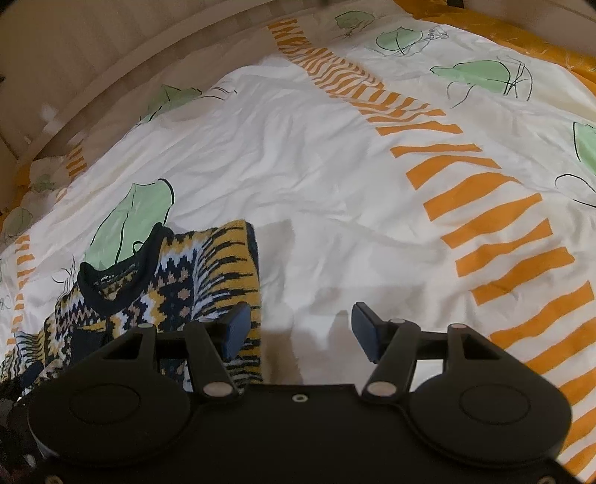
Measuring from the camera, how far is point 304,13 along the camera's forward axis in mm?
660

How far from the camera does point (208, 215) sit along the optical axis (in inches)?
10.98

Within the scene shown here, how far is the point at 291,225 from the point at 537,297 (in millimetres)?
194

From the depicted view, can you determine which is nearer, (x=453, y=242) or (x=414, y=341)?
(x=414, y=341)

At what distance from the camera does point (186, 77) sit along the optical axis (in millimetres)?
656

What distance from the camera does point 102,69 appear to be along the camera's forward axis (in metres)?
0.679

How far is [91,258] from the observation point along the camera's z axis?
1.170 ft

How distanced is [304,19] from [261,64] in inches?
12.73

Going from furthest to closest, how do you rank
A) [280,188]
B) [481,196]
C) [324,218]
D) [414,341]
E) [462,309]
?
[280,188]
[324,218]
[481,196]
[462,309]
[414,341]

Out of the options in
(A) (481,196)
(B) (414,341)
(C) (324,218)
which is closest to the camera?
(B) (414,341)

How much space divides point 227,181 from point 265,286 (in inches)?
6.12

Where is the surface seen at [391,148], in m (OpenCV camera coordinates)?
(0.075, -0.083, 0.215)

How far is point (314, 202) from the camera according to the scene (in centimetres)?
24.2

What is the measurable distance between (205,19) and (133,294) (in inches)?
35.91

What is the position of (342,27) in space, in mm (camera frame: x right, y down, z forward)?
(118, -642, 619)

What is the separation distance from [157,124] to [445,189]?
544 mm

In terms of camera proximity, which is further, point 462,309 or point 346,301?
point 346,301

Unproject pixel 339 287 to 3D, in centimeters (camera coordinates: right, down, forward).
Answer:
(2.5, 2.7, 18.4)

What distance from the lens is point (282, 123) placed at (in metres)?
0.307

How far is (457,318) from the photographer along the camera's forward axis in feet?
0.470

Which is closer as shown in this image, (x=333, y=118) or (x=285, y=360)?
(x=285, y=360)

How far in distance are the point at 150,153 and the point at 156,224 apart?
0.926 ft

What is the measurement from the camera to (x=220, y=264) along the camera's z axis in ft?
0.657
